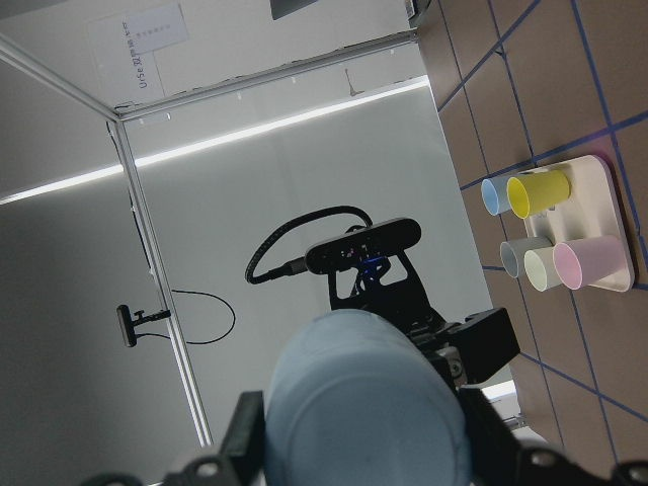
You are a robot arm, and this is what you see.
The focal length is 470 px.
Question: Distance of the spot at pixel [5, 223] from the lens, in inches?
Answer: about 90.7 inches

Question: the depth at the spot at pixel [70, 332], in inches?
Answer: about 91.3 inches

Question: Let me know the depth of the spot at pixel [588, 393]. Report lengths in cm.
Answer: about 95.8 centimetres

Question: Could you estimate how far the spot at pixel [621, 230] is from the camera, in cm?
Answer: about 70.6 centimetres

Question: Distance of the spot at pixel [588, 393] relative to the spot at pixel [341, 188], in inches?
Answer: about 46.3 inches

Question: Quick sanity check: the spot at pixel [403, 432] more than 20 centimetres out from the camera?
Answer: no

